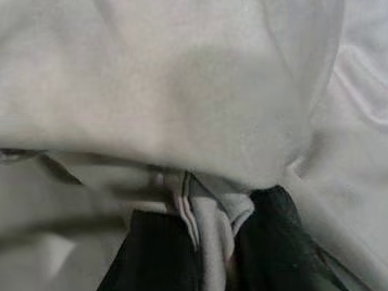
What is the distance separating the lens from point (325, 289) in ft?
0.20

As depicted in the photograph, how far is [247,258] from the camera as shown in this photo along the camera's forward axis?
2.60 inches

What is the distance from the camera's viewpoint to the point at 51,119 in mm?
70

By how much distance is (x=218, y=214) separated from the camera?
70mm

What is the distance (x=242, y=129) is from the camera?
7.0cm

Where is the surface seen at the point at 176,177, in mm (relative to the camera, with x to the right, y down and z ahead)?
(-3, 5, 71)

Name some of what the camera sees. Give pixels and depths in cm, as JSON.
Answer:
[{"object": "crumpled pale grey sheet", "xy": [149, 48], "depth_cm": 7.2}]

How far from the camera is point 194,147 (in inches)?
2.74

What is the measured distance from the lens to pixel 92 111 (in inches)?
2.72

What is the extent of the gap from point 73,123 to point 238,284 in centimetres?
3.6

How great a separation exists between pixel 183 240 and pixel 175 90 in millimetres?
24

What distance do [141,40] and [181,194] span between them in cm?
2.6

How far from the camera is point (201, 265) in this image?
68 millimetres

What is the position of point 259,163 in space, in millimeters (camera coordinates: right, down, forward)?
(10, 3, 72)
